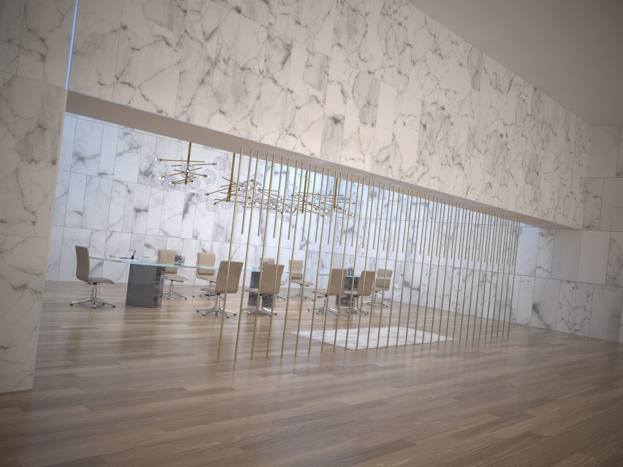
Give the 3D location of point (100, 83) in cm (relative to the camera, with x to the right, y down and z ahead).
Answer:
(-183, -130, 468)

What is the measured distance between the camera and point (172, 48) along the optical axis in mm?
5133

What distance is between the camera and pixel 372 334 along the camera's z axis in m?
9.21

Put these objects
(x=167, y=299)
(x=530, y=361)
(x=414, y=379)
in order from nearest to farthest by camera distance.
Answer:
(x=414, y=379) < (x=530, y=361) < (x=167, y=299)

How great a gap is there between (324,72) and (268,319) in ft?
16.1

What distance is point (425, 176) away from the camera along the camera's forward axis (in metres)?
8.20

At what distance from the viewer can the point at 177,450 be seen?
139 inches

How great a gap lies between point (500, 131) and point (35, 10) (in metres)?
7.84

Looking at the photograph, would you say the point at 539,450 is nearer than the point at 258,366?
Yes

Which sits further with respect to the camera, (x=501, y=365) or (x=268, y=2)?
(x=501, y=365)

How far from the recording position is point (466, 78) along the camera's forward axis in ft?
29.0

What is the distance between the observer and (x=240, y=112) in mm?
5724

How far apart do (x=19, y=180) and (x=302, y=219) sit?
13354mm

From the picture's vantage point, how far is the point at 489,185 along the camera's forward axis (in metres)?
9.60

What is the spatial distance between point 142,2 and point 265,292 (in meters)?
6.28

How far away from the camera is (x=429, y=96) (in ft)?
26.7

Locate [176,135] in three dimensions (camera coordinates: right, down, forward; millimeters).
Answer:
(-1541, -1112, 6143)

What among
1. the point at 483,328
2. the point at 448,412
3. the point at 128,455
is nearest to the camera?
the point at 128,455

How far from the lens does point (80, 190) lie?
12.5 m

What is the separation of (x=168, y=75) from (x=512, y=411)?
15.4ft

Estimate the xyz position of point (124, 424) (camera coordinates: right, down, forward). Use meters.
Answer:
(-1.35, 1.37, 3.89)

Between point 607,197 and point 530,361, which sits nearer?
point 530,361

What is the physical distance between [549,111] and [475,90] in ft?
10.0
